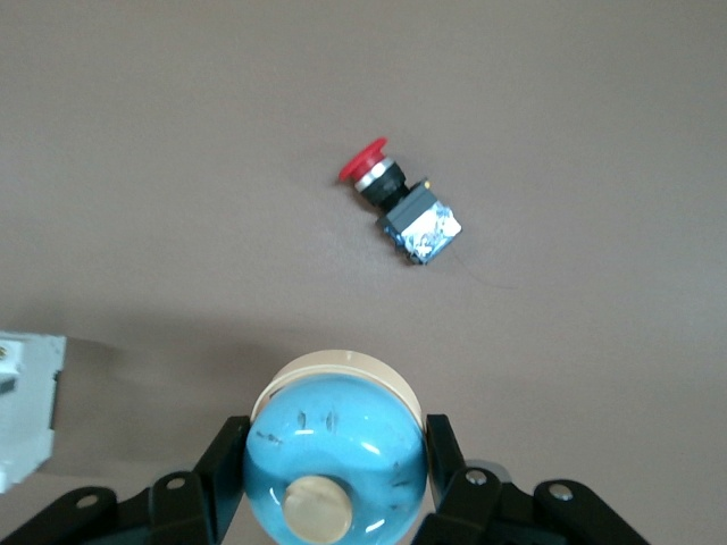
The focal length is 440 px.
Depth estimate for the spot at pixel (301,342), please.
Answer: Approximately 28.2 centimeters
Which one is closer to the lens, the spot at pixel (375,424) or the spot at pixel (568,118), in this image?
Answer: The spot at pixel (375,424)
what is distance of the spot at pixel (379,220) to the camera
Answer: Approximately 27.4 centimeters
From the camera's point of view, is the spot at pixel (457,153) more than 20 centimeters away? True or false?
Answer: True
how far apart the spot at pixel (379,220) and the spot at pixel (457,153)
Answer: Approximately 7.6 centimeters
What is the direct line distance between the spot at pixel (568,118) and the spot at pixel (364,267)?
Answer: Approximately 18.1 centimeters
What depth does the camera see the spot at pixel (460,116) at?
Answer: Approximately 29.9 centimeters
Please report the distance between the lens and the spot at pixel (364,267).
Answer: Approximately 28.9 centimeters
